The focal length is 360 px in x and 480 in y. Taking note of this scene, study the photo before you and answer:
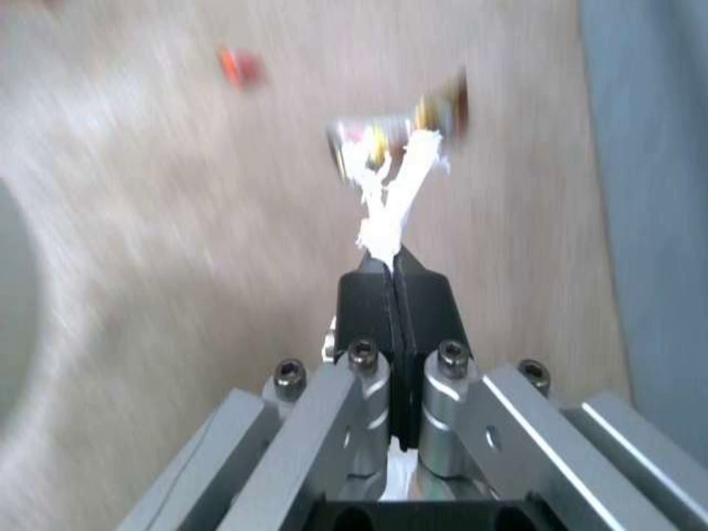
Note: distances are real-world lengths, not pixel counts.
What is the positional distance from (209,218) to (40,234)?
0.262 m

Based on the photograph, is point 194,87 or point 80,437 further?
point 194,87

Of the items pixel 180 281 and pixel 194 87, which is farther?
pixel 194 87

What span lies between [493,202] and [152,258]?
19.66 inches

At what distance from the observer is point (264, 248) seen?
515 millimetres

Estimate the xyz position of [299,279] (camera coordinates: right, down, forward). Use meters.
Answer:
(-0.074, 0.014, 0.492)

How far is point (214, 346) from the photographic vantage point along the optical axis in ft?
1.504

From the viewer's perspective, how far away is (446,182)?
0.544m

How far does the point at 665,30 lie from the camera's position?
355mm

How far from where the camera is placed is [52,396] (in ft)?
1.441

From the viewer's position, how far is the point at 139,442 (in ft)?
1.357

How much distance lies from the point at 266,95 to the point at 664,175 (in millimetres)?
552

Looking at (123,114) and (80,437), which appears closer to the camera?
(80,437)

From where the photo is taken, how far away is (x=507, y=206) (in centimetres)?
52.5

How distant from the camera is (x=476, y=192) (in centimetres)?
53.6

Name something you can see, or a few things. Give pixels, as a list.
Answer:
- white paper scrap (395, 195)

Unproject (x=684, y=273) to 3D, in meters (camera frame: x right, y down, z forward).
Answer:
(0.294, 0.005, 0.316)

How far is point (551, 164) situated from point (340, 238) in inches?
13.27
